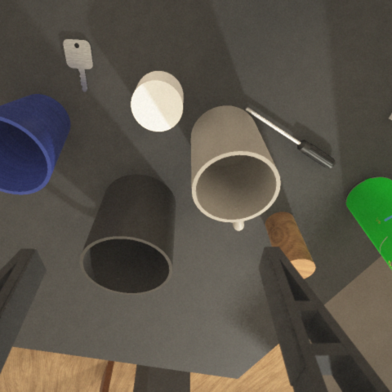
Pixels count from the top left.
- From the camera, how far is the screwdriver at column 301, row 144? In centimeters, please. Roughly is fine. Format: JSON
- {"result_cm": 28}
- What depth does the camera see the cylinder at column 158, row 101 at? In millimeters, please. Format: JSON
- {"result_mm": 230}
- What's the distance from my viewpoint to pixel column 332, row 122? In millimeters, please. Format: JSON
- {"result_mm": 277}
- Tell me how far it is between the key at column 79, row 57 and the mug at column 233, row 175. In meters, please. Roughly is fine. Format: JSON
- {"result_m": 0.17}
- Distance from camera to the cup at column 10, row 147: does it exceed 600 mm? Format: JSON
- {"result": false}
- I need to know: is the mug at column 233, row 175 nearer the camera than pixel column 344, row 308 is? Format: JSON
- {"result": true}
